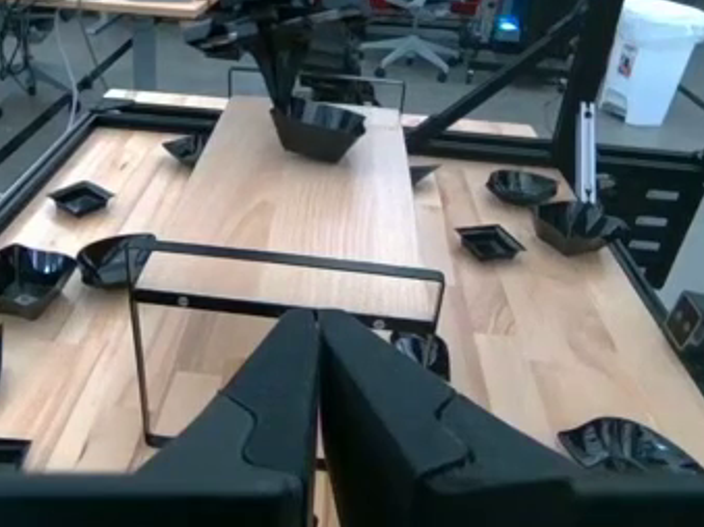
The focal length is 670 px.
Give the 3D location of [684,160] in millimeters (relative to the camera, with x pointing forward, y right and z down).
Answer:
(1091, 501, -159)

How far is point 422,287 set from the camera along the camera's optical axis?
467mm

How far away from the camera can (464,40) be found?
4377 millimetres

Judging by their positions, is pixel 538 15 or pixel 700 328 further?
pixel 538 15

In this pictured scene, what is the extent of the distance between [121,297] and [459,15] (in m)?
4.158

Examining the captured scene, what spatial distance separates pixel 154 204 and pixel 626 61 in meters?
3.473

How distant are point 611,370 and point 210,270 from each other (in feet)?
1.343

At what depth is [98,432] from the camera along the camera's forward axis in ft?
1.679

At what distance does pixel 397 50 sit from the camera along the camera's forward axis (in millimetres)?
4197

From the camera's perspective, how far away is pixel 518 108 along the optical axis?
3791mm

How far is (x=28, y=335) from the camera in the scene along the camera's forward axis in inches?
23.34

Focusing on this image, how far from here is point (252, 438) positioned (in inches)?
2.58

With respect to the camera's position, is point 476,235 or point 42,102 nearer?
point 476,235

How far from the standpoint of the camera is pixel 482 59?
14.333ft

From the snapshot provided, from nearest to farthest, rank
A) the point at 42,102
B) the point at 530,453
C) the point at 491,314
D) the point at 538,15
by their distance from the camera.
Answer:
the point at 530,453
the point at 491,314
the point at 42,102
the point at 538,15

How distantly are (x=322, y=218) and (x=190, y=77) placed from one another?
2947 mm

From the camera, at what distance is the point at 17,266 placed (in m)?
0.633

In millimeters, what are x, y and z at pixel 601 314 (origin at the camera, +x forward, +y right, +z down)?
(747, 257, 52)

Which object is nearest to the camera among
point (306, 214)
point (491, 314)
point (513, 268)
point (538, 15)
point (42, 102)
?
point (306, 214)

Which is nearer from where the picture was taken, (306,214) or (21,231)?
(306,214)

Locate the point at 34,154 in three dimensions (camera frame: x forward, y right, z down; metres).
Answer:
(2.700, -1.353, -0.464)

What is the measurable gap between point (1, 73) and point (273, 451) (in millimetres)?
3473

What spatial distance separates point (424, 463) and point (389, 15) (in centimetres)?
452.2
